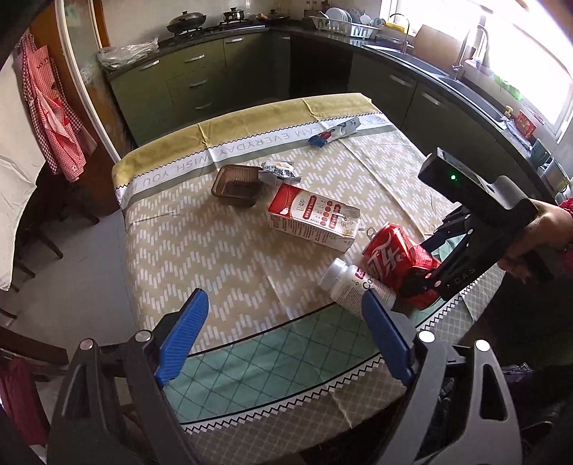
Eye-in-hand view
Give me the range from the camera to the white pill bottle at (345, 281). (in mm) 220 mm
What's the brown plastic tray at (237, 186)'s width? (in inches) 2.8 in
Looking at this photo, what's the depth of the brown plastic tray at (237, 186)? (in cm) 33.7 cm
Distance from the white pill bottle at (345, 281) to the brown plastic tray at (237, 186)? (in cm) 21.9 cm
